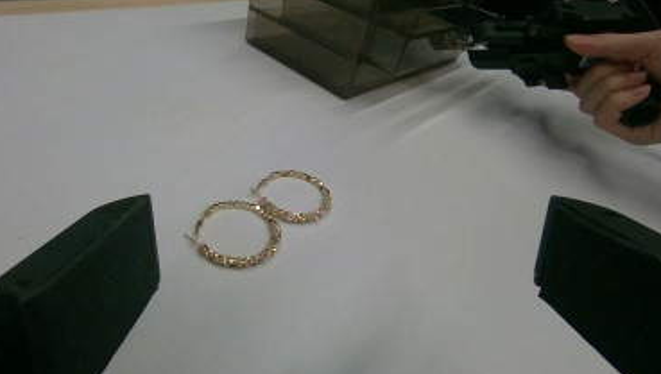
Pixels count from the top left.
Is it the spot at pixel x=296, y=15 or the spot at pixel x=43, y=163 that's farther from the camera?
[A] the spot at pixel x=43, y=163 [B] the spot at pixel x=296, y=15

B

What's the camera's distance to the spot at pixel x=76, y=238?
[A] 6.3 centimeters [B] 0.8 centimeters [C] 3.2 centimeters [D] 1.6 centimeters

A

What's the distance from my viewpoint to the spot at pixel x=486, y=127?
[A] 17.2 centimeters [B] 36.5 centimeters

B

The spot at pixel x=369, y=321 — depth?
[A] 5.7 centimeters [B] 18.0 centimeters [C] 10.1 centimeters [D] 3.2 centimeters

B

